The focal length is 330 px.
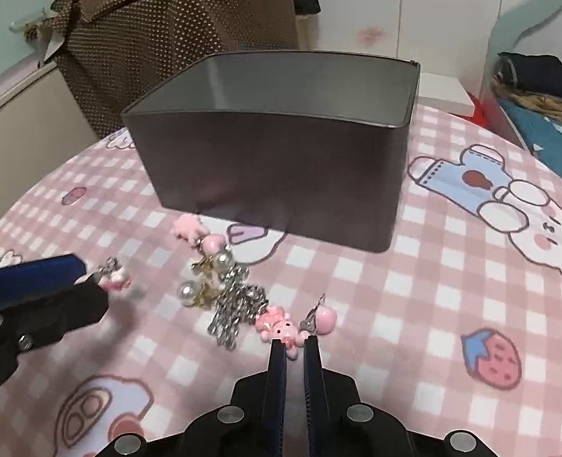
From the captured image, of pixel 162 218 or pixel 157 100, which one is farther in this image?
pixel 162 218

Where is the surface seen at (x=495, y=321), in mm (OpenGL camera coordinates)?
(97, -39, -121)

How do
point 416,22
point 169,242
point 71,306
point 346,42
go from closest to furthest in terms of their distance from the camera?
point 71,306
point 169,242
point 416,22
point 346,42

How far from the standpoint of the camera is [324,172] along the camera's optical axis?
0.443ft

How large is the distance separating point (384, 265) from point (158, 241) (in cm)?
12.5

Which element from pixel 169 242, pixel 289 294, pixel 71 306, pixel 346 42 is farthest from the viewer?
pixel 346 42

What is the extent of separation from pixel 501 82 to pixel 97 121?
137.1cm

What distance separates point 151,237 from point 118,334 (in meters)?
0.063

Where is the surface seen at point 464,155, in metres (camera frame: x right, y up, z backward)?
(0.131, 0.056, -0.208)

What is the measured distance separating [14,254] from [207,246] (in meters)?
0.179

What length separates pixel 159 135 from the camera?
15.6cm

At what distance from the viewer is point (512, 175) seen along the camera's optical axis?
19.0cm

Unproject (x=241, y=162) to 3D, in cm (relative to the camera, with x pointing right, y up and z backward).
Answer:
(-1.8, 3.1, -15.0)

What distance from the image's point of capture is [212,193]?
0.173 m

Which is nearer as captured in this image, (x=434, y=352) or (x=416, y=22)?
(x=434, y=352)

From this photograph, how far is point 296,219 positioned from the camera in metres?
0.163

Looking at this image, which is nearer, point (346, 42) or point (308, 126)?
point (308, 126)

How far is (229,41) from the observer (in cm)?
64.7

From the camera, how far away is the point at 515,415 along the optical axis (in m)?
0.090

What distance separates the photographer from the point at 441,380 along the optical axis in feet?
0.354

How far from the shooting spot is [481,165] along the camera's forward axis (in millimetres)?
199

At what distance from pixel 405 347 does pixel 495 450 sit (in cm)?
5.9

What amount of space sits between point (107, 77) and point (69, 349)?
81.9 centimetres
